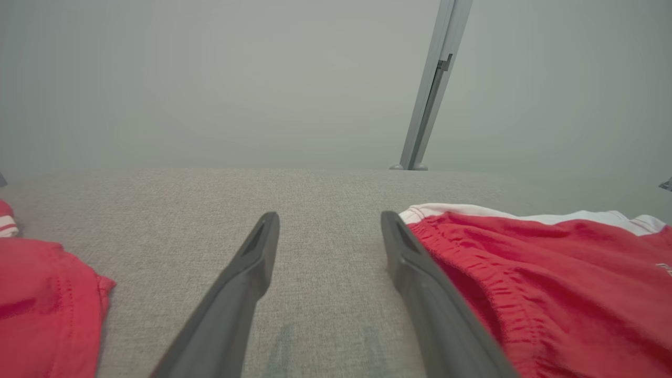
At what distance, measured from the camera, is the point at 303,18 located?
0.47 metres

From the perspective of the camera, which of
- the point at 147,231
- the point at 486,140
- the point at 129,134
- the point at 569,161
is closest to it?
the point at 147,231

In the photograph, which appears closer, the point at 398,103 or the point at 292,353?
the point at 292,353

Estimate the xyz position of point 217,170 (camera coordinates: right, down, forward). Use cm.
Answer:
(-14.7, -3.6, 31.8)

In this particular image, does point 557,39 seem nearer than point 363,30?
No

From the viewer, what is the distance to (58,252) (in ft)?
0.52

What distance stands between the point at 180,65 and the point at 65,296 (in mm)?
497

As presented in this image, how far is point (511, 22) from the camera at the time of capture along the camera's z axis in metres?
0.53

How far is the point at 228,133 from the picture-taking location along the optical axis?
1.887 feet

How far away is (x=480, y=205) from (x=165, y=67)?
59.2 cm

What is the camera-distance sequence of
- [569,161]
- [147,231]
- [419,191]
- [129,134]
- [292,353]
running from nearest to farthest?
[292,353] → [147,231] → [419,191] → [129,134] → [569,161]

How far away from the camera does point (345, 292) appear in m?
0.17

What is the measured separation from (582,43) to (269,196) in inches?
31.30

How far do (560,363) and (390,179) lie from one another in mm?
242

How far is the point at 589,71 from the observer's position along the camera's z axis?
0.60m

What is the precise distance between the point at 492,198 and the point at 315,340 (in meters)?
0.27

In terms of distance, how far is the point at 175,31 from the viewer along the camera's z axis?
0.46 m

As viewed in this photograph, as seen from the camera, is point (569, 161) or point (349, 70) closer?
point (349, 70)

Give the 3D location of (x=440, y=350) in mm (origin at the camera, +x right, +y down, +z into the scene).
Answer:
(24, 35, 59)

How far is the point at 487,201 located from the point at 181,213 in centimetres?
32.5

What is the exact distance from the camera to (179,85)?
1.661ft

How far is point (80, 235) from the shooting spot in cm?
19.8

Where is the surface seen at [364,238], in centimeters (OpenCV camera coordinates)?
(2.3, 3.3, 22.0)
